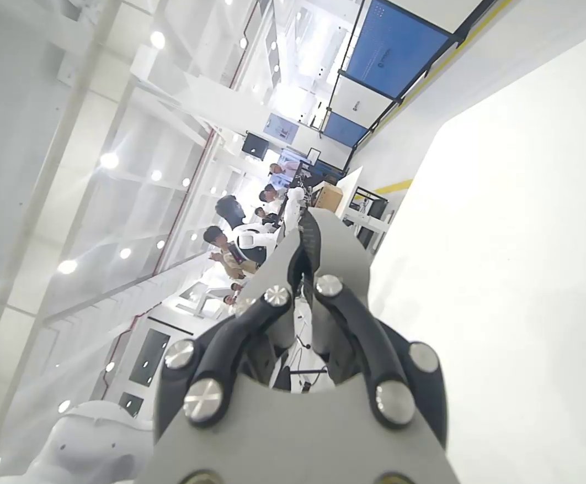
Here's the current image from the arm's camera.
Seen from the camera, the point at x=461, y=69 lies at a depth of 1965 mm.
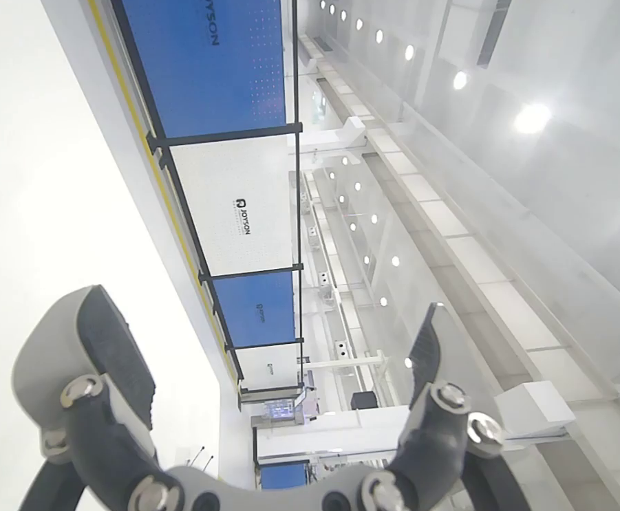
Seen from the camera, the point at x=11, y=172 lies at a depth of 246 mm.
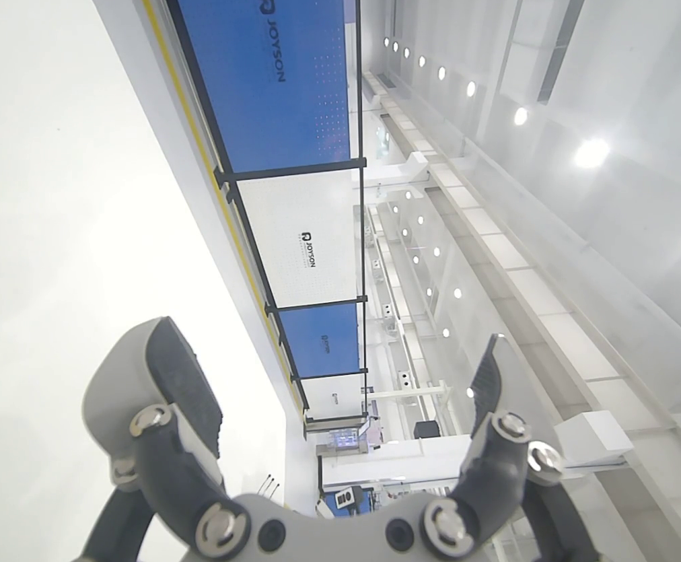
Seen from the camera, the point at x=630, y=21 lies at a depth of 2582 mm.
